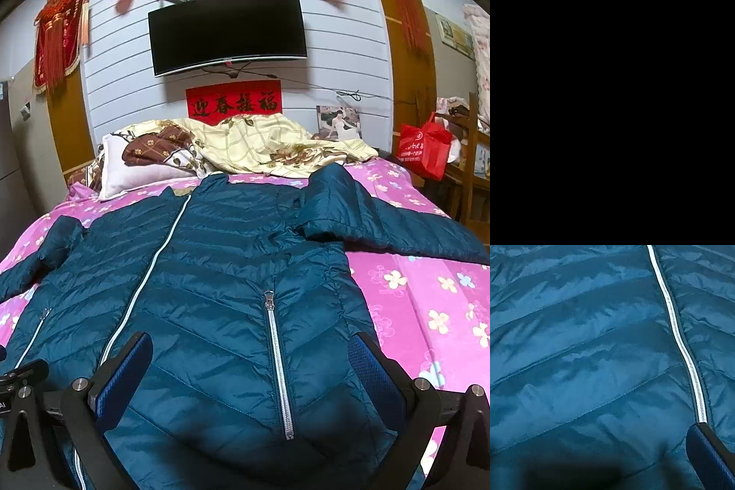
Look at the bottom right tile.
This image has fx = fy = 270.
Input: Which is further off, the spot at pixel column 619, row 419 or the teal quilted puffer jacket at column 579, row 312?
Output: the teal quilted puffer jacket at column 579, row 312
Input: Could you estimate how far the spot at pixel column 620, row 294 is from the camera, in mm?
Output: 231mm
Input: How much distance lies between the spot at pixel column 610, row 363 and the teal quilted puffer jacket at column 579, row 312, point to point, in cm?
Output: 5.5cm
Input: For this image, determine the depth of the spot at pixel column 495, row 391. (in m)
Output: 0.170m
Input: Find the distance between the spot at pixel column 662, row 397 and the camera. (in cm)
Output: 17.7cm
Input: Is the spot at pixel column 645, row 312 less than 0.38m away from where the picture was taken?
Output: yes
